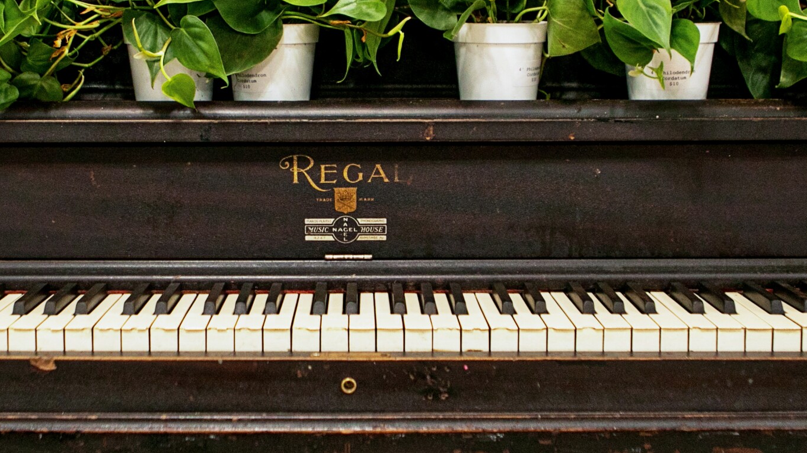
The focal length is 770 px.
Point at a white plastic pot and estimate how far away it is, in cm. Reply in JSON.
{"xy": [676, 71], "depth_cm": 75.3}
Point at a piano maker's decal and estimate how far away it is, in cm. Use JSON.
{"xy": [342, 196], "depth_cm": 73.9}
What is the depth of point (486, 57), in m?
0.743
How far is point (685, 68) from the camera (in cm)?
75.4
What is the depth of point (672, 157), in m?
0.734
